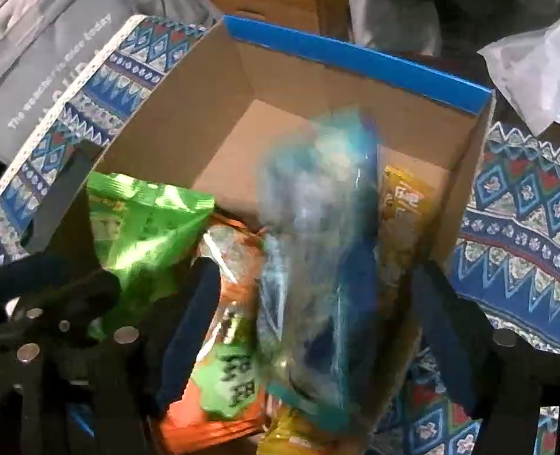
Does the point at (202,311) appear deeper in the image than the point at (261,276)?
No

Find the distance between the point at (237,80) and the camera. Tell me briefly.
Measured from the camera, the point at (237,80) is 12.5 inches away.

Report the depth value at the point at (196,290). Tell me briefly.
In this image, the depth of the point at (196,290) is roughly 4.0 inches.

